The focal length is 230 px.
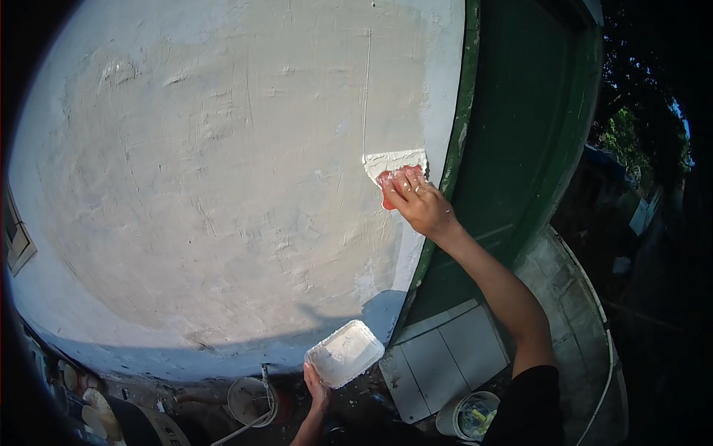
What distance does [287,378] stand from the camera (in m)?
1.122

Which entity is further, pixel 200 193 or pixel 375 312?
pixel 375 312

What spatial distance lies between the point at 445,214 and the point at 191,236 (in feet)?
1.486

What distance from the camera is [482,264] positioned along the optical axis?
0.315 m

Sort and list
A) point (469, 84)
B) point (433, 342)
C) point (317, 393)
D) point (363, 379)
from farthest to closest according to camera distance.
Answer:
point (433, 342), point (363, 379), point (317, 393), point (469, 84)

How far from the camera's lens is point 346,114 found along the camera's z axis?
1.042ft

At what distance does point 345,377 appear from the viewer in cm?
44.8

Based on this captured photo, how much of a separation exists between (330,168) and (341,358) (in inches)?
17.37

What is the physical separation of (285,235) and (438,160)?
1.126 feet

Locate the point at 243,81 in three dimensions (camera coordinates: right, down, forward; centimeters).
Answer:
(-14.6, -18.7, 23.1)

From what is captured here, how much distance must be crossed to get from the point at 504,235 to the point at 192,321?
1.505 metres

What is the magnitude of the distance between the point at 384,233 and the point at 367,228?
5.1cm

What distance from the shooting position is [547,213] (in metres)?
0.983

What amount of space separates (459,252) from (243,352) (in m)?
0.891

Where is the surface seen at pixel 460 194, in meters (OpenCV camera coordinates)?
(0.371, -0.103, 0.733)

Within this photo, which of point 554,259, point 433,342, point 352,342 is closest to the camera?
point 352,342

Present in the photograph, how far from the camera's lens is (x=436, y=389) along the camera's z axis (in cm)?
118.8

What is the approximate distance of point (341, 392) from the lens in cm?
124.3

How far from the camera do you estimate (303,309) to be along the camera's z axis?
644 millimetres

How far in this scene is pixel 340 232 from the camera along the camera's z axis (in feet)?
1.569

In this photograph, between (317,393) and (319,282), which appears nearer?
(317,393)

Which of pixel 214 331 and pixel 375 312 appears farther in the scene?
pixel 375 312

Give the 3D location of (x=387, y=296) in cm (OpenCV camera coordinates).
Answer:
(11.8, 25.7, 77.1)
